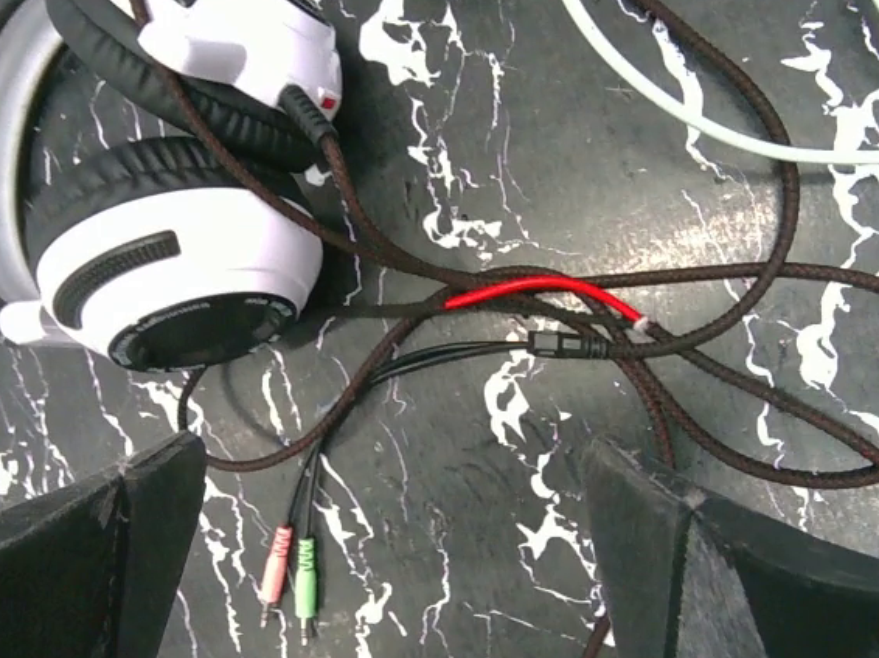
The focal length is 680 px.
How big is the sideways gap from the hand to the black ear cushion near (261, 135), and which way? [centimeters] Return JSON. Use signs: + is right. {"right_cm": -4.3}
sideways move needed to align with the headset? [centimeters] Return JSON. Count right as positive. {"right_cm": -7.5}
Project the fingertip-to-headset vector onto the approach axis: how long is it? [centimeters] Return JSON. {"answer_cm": 7.4}
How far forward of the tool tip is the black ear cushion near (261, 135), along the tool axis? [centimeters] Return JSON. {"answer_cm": 11.3}
